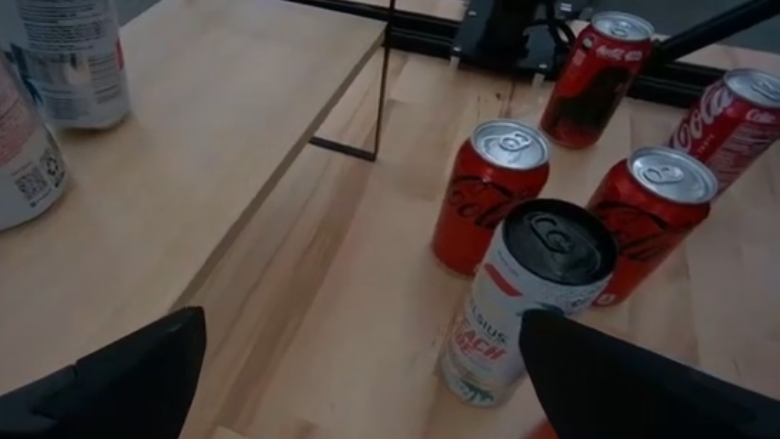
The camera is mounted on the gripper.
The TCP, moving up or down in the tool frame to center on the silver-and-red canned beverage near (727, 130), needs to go 2 cm up.
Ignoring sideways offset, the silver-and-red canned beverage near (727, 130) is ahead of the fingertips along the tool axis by 29 cm.
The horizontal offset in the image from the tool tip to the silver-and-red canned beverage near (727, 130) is 32 cm right.
